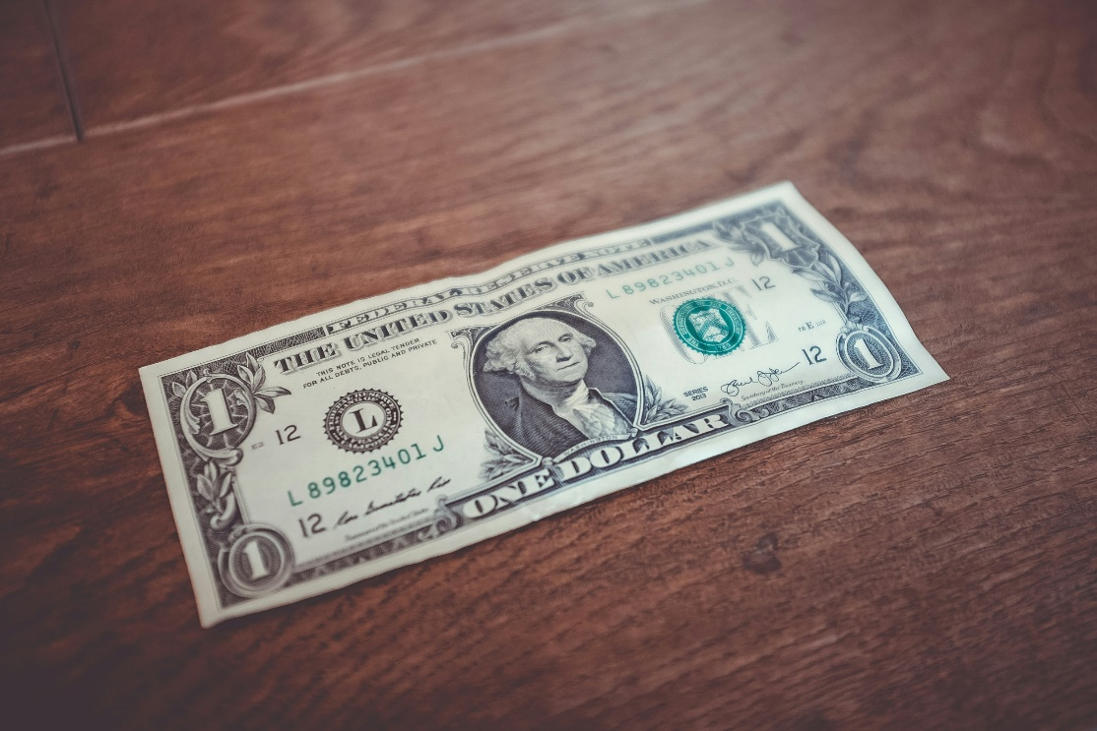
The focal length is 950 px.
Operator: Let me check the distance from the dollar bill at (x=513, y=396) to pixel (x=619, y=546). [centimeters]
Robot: ~3.6 cm
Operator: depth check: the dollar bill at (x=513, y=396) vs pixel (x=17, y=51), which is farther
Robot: pixel (x=17, y=51)
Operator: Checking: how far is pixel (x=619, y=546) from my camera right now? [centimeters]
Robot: ~17.1 cm
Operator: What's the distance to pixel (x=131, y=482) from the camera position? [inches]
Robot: ~6.8 in
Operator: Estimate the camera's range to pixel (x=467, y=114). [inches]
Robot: ~9.3 in
